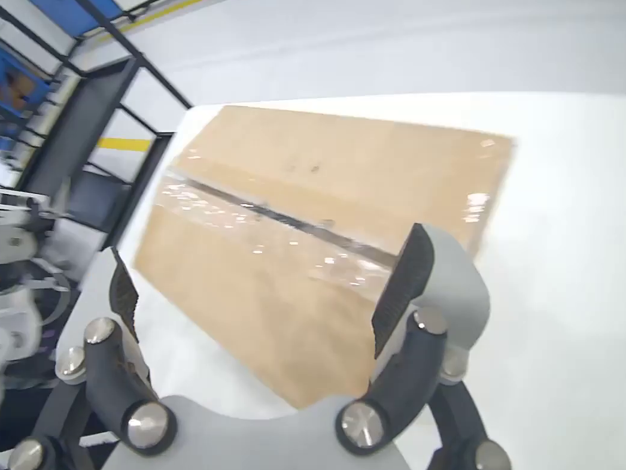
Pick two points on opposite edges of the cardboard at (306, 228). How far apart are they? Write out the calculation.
Physical span ≈ 24.1 cm
Endpoints: (218, 341), (391, 122)
Span in pixels = √((391 − 218)² + (341 − 122)²) = 279 px
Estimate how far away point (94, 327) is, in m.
0.076
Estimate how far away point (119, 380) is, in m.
0.066
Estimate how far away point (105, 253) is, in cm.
10.5
